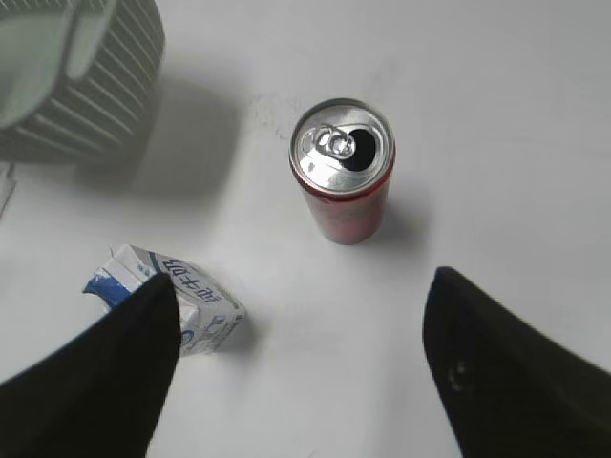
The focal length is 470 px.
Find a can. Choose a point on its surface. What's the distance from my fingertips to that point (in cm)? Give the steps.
Where the fingertips would meet: pixel (303, 309), depth ≈ 12.1 cm
Can: pixel (345, 172), depth ≈ 23.6 cm
Forward = object depth - fingertip depth = 23.6 - 12.1 = 11.5 cm
Right of the fingertips ≈ 2.0 cm
Down from the fingertips ≈ -4.5 cm
Total distance = sqrt(forward^2 + right^2 + down^2) = sqrt(11.5^2 + 2.0^2 + (-4.5)^2) = 12.5 cm
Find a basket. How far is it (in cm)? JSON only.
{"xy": [77, 68], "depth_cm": 28.2}
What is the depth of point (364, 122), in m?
0.241
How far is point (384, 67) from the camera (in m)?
0.403
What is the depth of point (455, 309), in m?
0.101
